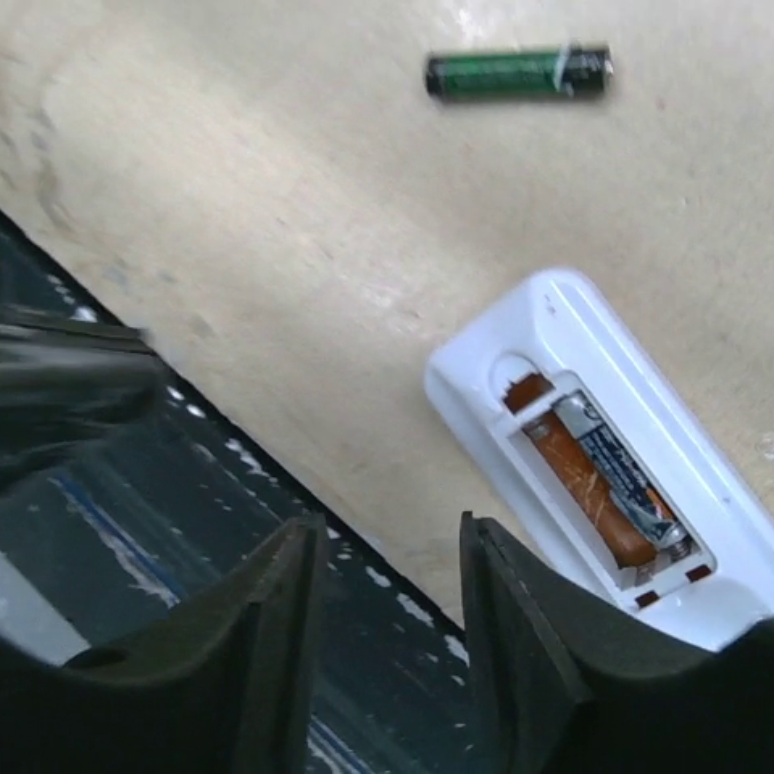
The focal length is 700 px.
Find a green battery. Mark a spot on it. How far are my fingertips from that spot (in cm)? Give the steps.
Where the fingertips would meet: pixel (392, 520), depth ~ 14.8 cm
Green battery: pixel (566, 71), depth ~ 15.5 cm
Forward = object depth - fingertip depth = 15.5 - 14.8 = 0.7 cm
Right of the fingertips ~ 3.9 cm
Down from the fingertips ~ -9.8 cm
Distance = sqrt(forward**2 + right**2 + down**2) = sqrt(0.7**2 + 3.9**2 + (-9.8)**2) = 10.6 cm
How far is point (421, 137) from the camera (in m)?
0.180
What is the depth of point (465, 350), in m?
0.167
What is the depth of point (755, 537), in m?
0.152
